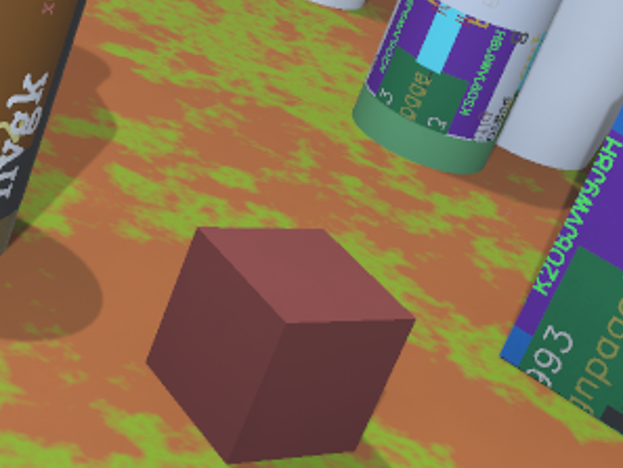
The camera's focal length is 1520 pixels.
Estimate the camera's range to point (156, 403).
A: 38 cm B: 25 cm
A

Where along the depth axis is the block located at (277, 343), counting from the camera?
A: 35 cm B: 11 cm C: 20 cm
A

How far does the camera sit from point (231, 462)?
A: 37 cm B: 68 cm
A

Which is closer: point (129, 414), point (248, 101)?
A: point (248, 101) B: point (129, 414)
B

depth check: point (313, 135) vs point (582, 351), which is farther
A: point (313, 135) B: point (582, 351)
A

